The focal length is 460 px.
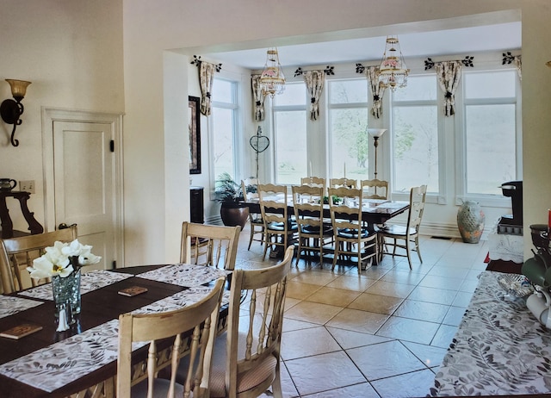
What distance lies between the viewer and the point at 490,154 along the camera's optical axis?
7.90 meters

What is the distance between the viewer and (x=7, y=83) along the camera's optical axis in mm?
3547

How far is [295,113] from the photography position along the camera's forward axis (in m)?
9.52

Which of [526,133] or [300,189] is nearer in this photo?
[526,133]

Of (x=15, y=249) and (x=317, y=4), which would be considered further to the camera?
(x=317, y=4)

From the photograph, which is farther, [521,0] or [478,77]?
[478,77]

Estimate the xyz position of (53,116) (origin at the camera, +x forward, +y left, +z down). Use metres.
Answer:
(3.95, 1.91, -0.71)

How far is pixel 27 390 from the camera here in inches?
54.7

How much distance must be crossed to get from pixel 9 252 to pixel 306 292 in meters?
3.05

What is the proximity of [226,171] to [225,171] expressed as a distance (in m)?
0.07

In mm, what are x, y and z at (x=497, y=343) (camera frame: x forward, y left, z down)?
(1441, -697, 453)

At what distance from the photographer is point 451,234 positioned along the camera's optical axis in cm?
809

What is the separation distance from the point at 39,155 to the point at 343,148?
20.6 ft

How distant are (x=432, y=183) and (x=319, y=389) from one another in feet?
20.6

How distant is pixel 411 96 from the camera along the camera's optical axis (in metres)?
8.42

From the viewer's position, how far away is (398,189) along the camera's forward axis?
867 centimetres

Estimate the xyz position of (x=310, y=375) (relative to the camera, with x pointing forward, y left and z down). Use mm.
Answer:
(3057, -232, 1174)

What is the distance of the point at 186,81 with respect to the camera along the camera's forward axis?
4.59 m

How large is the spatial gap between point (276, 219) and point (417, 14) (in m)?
3.50

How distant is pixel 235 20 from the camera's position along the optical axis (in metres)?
3.92

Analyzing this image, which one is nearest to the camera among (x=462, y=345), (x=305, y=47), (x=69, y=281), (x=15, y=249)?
(x=462, y=345)

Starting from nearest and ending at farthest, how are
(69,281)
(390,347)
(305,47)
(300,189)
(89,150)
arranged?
(69,281) < (390,347) < (89,150) < (300,189) < (305,47)

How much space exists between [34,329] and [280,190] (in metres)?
4.51
